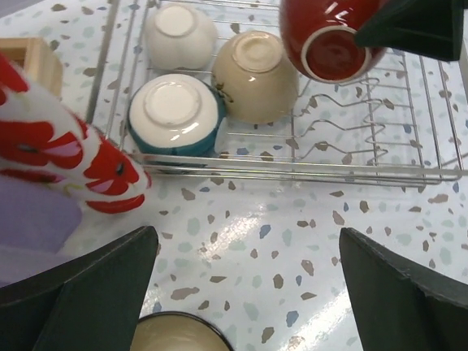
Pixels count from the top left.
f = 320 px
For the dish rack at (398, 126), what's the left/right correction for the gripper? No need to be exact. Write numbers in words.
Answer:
eight inches right
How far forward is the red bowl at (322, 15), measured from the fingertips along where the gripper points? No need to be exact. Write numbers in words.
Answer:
eight inches
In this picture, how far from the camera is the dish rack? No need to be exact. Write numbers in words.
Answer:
eighteen inches
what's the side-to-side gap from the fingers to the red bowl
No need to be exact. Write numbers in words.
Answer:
two inches right
